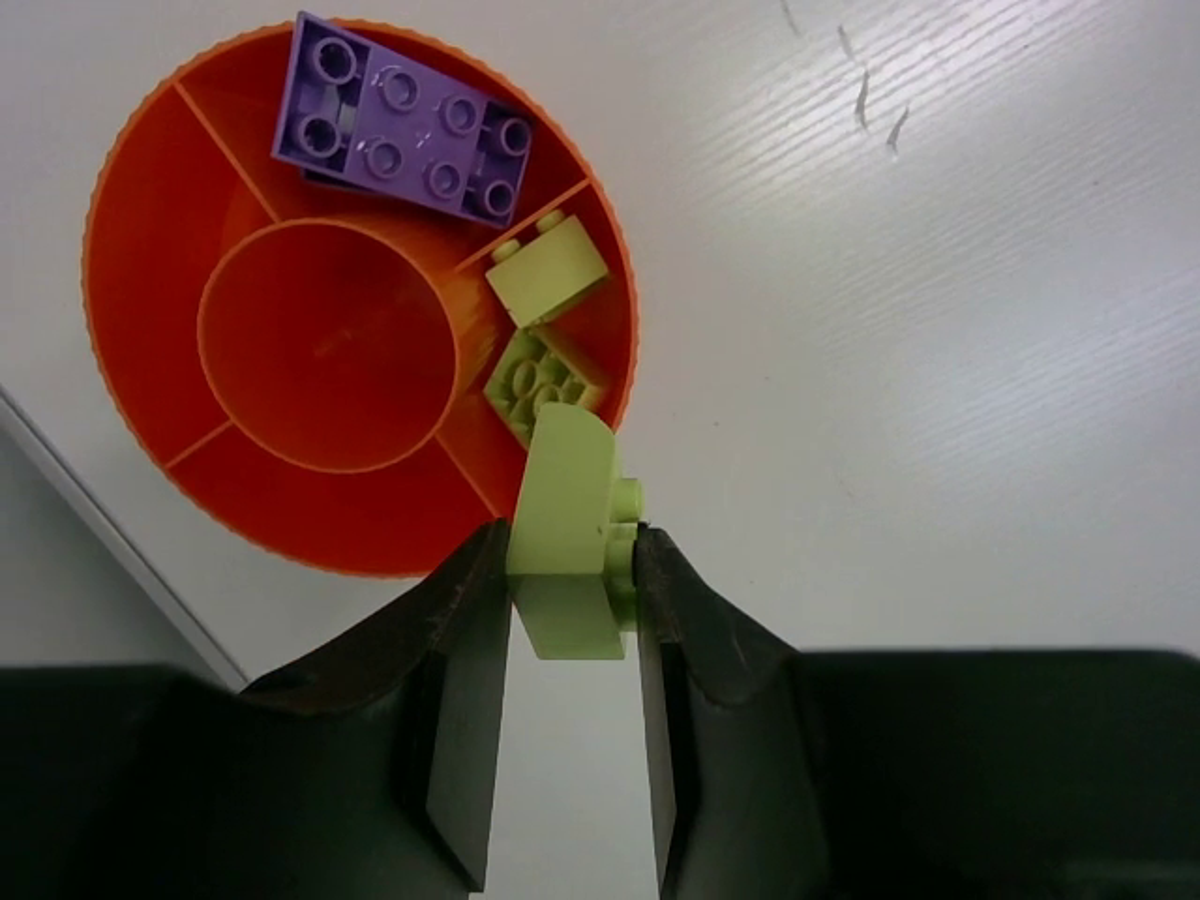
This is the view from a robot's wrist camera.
is the round orange bowl at pixel (302, 336) left or right of the yellow-green lego at pixel (576, 516) in this picture?
left
Does the round orange bowl at pixel (302, 336) have to move farther from or closer to the camera to get to the yellow-green lego at pixel (576, 516)?
closer
To reach the yellow-green lego at pixel (576, 516), does the purple brick at pixel (372, 120) need to go left or right, judging by the image?
right
If the gripper fingers can only open to 50 millimetres, is the purple brick at pixel (372, 120) narrow enough to fit between them?
yes
in the photo, does the purple brick at pixel (372, 120) have to go down or up to get to the round orange bowl at pixel (302, 336)?
down
